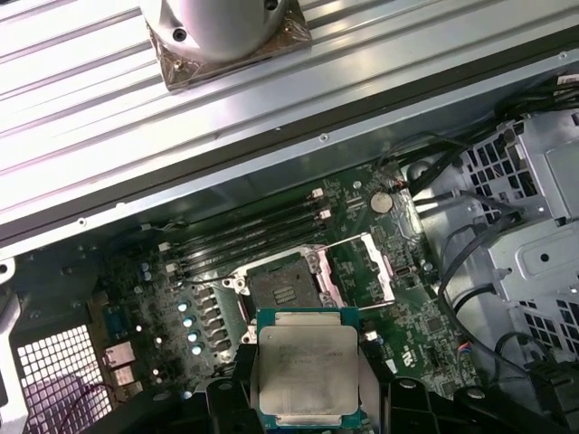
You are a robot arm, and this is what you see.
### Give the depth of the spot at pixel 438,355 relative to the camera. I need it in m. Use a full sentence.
Seen from the camera, the spot at pixel 438,355 lies at a depth of 0.327 m.

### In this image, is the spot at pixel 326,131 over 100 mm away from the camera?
yep

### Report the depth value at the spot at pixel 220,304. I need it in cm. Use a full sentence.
From the lens, the spot at pixel 220,304 is about 33.3 cm away.

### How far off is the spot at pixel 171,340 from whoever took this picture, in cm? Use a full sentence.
The camera sees the spot at pixel 171,340 at a depth of 33.2 cm.

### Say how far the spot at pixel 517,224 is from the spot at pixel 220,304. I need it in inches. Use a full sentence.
The direct distance between the spot at pixel 517,224 and the spot at pixel 220,304 works out to 10.1 in.

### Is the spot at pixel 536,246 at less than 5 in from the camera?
nope

